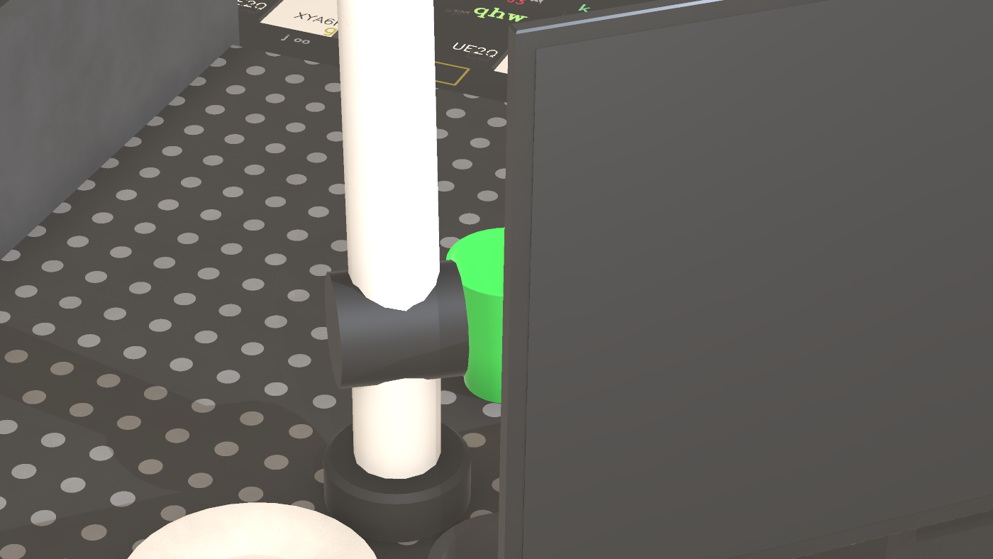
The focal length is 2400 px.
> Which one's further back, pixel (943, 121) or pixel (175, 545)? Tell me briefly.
Pixel (175, 545) is farther.
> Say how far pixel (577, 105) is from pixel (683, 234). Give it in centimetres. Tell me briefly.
roughly 9.1 cm
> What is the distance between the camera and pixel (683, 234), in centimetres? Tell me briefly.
The depth is 105.3 cm.
